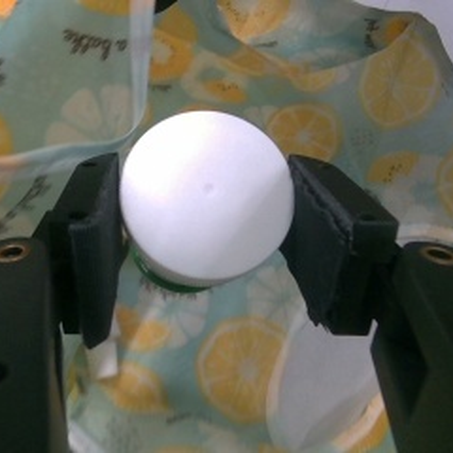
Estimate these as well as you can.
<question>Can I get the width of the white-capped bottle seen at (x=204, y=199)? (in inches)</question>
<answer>1.5 in.</answer>
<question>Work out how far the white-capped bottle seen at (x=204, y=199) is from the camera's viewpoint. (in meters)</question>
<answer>0.085 m.</answer>
